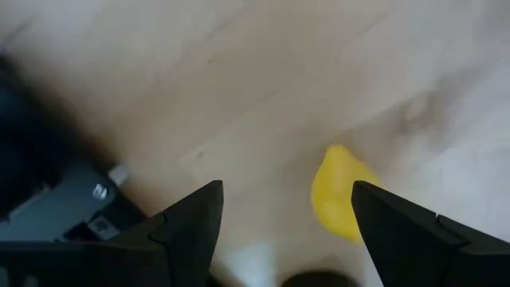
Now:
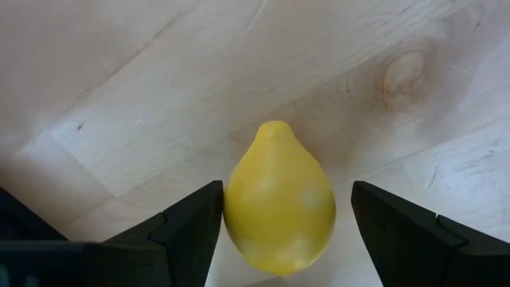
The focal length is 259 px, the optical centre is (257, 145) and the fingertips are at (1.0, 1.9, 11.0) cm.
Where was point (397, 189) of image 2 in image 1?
[416, 183]
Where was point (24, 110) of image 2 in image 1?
[161, 146]
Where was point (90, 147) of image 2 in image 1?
[205, 167]
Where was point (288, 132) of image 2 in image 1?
[346, 152]
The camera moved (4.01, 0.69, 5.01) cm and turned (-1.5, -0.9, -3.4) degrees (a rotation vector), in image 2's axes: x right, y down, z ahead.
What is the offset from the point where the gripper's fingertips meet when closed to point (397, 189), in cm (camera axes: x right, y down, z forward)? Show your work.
In image 1: (416, 183)
Lens distortion: small
Corrected for the turn = (416, 183) rotated by (1.5, 0.9, 3.4) degrees = (419, 186)
Disparity in x = 419 - 397 = 22 px
Pixels from centre = 419 - 257 = 162 px
Depth = (focal length * move right - pixels from centre * move ahead) / disparity = (259 * 4.01 - 162 * 5.01) / 22 = (1038.59 - 811.62) / 22 = 226.97 / 22 = 10.3 cm
Right of the camera = (x - centre x) * depth / focal length = (397 - 257) * 10.3 / 259 = 5.6 cm
Down from the camera = (y - centre y) * depth / focal length = (189 - 145) * 10.3 / 259 = 1.7 cm
From the fingertips = (right, down, depth) - fingertips = (5.6, 1.7, 10.3) - (1.0, 1.9, 11.0) = (4.6, -0.2, -0.7) cm
Between the fingers? maybe
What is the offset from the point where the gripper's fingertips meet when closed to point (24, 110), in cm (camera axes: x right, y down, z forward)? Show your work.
In image 1: (161, 146)
Lens distortion: small
Corrected for the turn = (161, 146) rotated by (1.5, 0.9, 3.4) degrees = (166, 134)
Disparity in x = 166 - 24 = 142 px
Pixels from centre = 166 - 257 = -91 px
Depth = (focal length * move right - pixels from centre * move ahead) / disparity = (259 * 4.01 - (-91) * 5.01) / 142 = (1038.59 - (-455.91)) / 142 = 1494.5 / 142 = 10.5 cm
Right of the camera: about -9.6 cm
Down from the camera: about -1.5 cm
From the fingertips = (right, down, depth) - fingertips = (-9.6, -1.5, 10.5) - (1.0, 1.9, 11.0) = (-10.6, -3.4, -0.5) cm
Between the fingers? no
